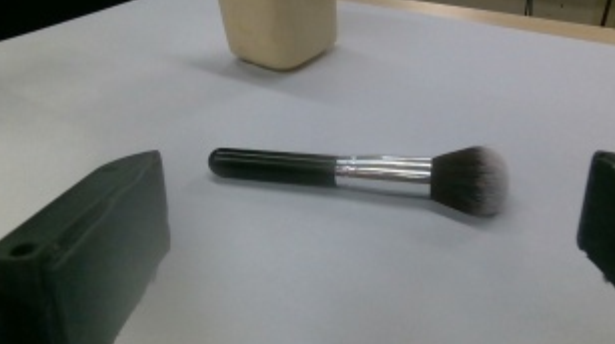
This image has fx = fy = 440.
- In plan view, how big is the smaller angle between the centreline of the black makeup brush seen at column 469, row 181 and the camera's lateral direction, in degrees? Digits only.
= 19
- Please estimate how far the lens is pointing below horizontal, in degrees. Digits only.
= 38
